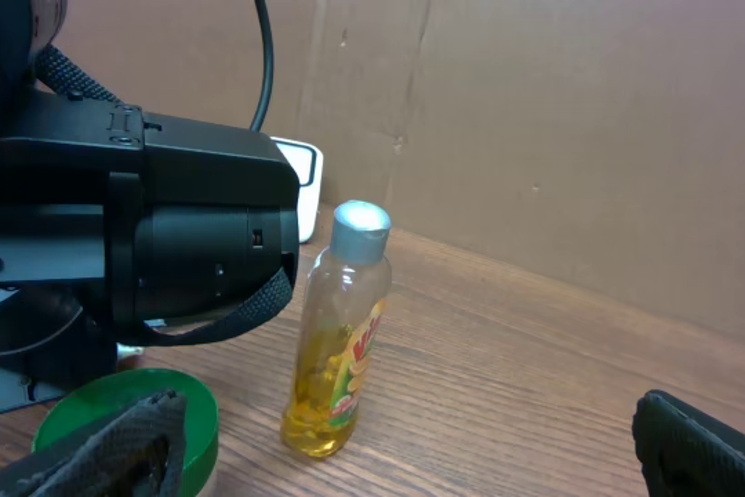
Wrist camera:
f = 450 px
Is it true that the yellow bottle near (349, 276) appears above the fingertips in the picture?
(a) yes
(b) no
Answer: (a)
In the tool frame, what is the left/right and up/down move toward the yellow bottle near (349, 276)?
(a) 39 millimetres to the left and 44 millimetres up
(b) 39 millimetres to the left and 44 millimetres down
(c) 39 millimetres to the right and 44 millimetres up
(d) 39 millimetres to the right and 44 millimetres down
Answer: (b)
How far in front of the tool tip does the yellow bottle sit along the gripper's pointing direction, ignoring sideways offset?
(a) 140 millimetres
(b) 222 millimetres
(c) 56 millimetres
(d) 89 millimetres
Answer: (a)
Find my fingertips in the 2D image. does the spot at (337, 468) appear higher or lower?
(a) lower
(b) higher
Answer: (a)
